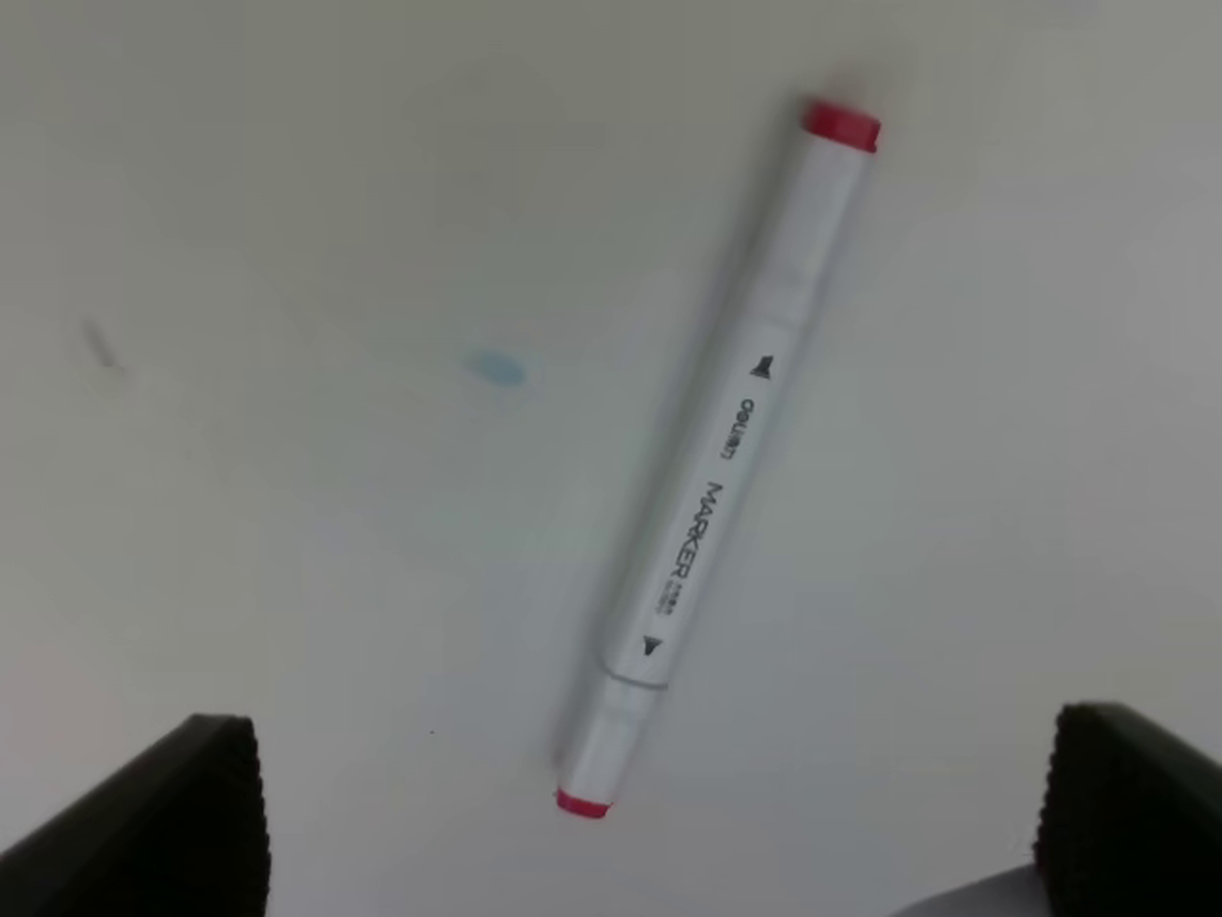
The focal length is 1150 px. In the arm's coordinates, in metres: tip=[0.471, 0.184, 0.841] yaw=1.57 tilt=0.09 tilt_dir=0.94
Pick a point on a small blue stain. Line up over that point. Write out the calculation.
Small blue stain: at (497, 369)
Going straight down, the gripper lands at: (595, 374)
Offset right in the picture ≈ -0.019 m
Offset up in the picture ≈ 0.002 m
Picture right, in the arm's axes = (cos(yaw), sin(yaw)) = (cos(1.57), sin(1.57)) = (0.001, 1.000)
Picture up, in the arm's axes = (-sin(yaw), cos(yaw)) = (-1.000, 0.001)
Move = offset right * picture right + offset up * picture up = -0.019 * (0.001, 1.000) + 0.002 * (-1.000, 0.001) = (-0.002, -0.019) m
Goal = tip + move = (0.471, 0.184) + (-0.002, -0.019) = (0.469, 0.165) m
Length of the move = sqrt((-0.002)^2 + (-0.019)^2) = 0.019 m
Lined up before the move (within 0.02 m)? 0.019 < 0.02, so yes
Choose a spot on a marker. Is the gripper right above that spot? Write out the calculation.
Marker: at (615, 725)
Going straight down, the gripper lands at: (595, 374)
Offset right in the picture ≈ 0.002 m
Offset up in the picture ≈ -0.075 m
Picture right, in the arm's axes = (cos(yaw), sin(yaw)) = (cos(1.57), sin(1.57)) = (0.001, 1.000)
Picture up, in the arm's axes = (-sin(yaw), cos(yaw)) = (-1.000, 0.001)
Move = offset right * picture right + offset up * picture up = 0.002 * (0.001, 1.000) + (-0.075) * (-1.000, 0.001) = (0.075, 0.002) m
Goal = tip + move = (0.471, 0.184) + (0.075, 0.002) = (0.546, 0.186) m
Length of the move = sqrt(0.075^2 + 0.002^2) = 0.075 m
Lined up (within 0.02 m)? 0.075 >= 0.02, so no
